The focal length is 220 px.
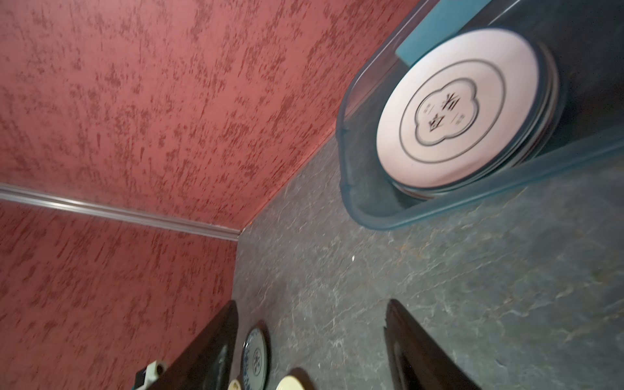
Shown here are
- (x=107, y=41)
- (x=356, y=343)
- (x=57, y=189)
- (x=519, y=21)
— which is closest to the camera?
(x=519, y=21)

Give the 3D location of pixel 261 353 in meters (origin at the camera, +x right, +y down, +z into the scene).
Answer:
(-0.115, 0.382, 0.545)

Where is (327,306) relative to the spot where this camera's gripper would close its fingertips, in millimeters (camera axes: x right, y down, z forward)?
(37, 148, 303)

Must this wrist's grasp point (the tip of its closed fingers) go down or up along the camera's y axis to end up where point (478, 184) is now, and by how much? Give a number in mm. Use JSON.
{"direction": "up", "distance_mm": 54}

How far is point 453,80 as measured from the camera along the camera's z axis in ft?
0.873

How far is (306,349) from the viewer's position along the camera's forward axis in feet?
1.360

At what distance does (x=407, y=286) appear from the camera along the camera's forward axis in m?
0.286

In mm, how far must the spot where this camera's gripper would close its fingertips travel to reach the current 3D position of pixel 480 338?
223

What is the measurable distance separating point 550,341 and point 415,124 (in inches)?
9.26

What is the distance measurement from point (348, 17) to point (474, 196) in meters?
0.345

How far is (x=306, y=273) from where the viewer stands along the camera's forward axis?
0.477 meters

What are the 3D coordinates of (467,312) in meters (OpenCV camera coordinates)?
(0.165, 0.119, 0.226)

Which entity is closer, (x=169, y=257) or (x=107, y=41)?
(x=107, y=41)

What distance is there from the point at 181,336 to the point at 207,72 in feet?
2.601

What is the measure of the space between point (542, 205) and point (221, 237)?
0.999 metres

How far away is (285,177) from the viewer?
70.1cm

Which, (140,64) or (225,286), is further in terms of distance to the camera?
(225,286)

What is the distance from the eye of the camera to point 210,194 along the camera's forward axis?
2.494 feet

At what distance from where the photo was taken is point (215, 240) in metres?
0.958

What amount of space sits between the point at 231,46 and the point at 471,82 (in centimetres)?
37.3

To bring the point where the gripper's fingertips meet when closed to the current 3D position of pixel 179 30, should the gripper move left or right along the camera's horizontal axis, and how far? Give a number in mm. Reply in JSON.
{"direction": "left", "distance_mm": 213}

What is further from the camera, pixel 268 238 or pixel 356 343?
pixel 268 238

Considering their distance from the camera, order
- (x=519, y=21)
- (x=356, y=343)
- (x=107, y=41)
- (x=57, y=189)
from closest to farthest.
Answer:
(x=519, y=21) < (x=356, y=343) < (x=107, y=41) < (x=57, y=189)

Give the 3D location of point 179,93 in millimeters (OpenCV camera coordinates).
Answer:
(-264, -186, 450)

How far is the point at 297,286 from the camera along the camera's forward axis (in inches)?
19.33

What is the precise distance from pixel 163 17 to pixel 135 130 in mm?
279

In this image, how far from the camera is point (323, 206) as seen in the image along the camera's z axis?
1.605 ft
